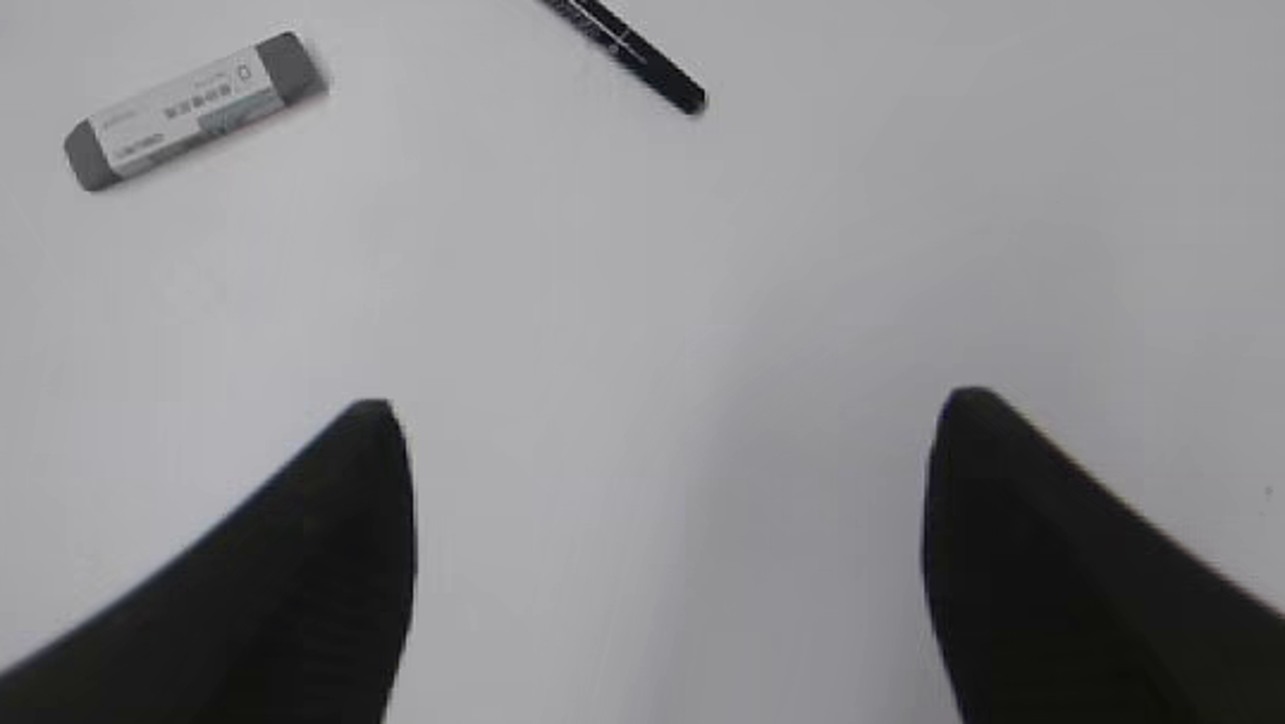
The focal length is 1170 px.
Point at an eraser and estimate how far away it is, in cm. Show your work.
Location: (142, 132)
Edges: (73, 163), (311, 60)
Apparent size = √((311 - 73)² + (163 - 60)²) = 259 px
True size ≈ 6.3 cm
Distance = focal length · true size / apparent size = 1170 · 6.3 / 259 = 28.5 cm
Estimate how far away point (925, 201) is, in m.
0.325
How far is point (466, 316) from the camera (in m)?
0.307
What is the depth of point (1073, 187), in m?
0.331
